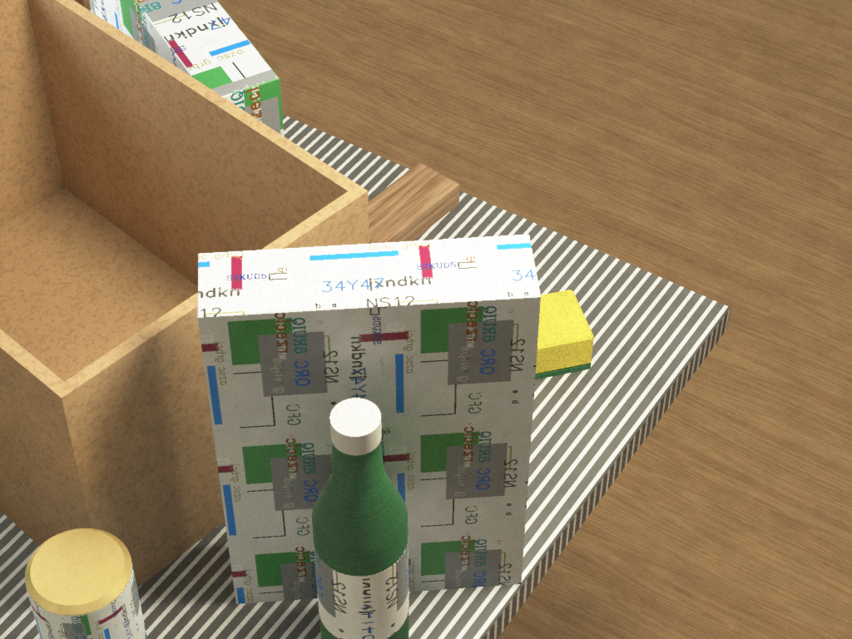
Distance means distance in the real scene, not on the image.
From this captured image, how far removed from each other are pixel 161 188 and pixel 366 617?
428 millimetres

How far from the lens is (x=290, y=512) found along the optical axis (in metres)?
1.126

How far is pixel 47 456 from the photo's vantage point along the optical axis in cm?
110.9

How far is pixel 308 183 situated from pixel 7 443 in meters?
0.270

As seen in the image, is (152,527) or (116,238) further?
(116,238)

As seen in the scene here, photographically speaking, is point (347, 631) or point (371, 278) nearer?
point (371, 278)

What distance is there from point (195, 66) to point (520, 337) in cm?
40.4

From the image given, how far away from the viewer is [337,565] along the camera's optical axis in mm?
1067

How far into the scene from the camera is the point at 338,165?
1.520 metres

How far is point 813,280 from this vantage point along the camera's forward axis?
2.653m

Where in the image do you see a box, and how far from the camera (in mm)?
(396, 354), 1026 mm

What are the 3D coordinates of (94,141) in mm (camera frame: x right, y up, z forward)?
(-270, 146, 1401)

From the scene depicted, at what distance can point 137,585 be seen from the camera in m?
1.201

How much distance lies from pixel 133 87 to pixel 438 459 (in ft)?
1.334

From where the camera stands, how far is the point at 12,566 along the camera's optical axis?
1.216 m

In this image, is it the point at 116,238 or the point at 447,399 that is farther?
the point at 116,238

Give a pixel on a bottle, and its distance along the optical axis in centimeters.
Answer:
(360, 534), 104.7 centimeters

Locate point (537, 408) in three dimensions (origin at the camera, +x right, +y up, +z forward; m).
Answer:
(0.086, -0.069, 1.320)

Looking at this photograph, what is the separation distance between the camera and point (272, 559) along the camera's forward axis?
3.805 feet
